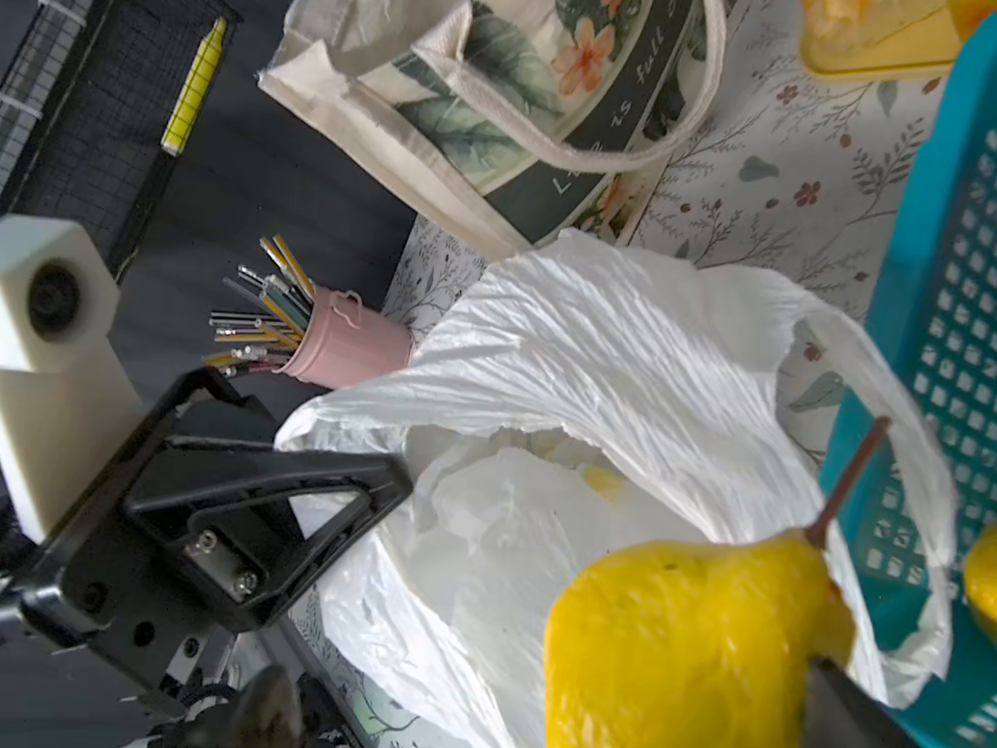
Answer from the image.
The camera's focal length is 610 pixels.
### Compared with the cream canvas tote at [496, 7], does the yellow pear at [686, 709] need the focus ring turned more toward minimum focus?
Yes

### In image pixels, stepping by dx = x of the cream canvas tote at [496, 7] minus x of the yellow pear at [686, 709] moves you which way, right or left?
Left

### If this photo were flipped top to bottom, would the yellow pear at [686, 709] appear to the right or left of the cream canvas tote at [496, 7]?
Right

### Dragging both straight at the camera, does the yellow pear at [686, 709] reach it before the cream canvas tote at [496, 7]?
Yes

